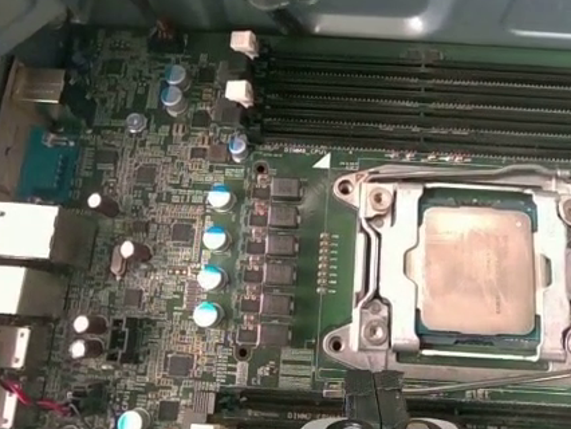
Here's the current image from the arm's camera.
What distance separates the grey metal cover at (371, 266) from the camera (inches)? 7.3 inches
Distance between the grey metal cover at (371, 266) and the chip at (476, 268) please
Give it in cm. 3.6 centimetres
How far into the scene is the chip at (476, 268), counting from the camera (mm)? 178 millimetres
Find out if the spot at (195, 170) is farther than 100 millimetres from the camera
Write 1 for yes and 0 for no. 1
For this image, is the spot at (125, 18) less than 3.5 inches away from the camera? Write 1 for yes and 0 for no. 0
